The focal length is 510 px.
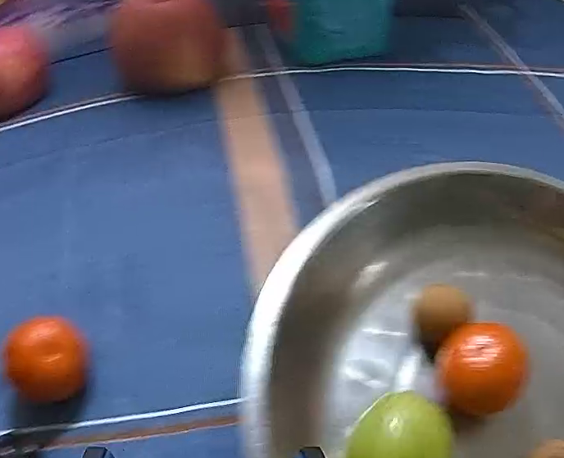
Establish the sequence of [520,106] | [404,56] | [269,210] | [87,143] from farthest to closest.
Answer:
[404,56] → [520,106] → [87,143] → [269,210]

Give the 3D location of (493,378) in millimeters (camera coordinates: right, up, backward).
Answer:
(81, -52, -172)

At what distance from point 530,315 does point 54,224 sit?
0.252 metres

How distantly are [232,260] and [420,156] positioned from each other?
0.424 feet

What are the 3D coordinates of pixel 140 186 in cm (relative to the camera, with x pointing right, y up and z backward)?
(-7.7, 2.5, -26.9)

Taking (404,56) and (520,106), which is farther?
(404,56)

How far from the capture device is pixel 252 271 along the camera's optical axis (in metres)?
0.233

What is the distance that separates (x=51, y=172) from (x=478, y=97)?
0.289m

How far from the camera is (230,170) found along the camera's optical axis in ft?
0.894

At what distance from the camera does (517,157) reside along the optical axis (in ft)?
0.963

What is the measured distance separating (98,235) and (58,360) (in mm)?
84

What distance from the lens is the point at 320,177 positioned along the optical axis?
267 mm

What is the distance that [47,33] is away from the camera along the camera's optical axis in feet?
1.195

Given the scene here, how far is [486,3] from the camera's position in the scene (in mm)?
450

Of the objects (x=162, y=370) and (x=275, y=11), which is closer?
(x=162, y=370)

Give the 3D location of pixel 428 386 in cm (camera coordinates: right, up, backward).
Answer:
(6.4, -6.4, -20.1)

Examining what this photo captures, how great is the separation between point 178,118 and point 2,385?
191mm

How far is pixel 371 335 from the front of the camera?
0.705ft

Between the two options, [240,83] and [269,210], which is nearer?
[269,210]

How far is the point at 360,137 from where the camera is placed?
0.292 m

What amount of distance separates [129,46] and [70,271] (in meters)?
0.156

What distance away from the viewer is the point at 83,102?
33.3cm

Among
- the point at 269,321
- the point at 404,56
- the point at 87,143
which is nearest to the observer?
the point at 269,321
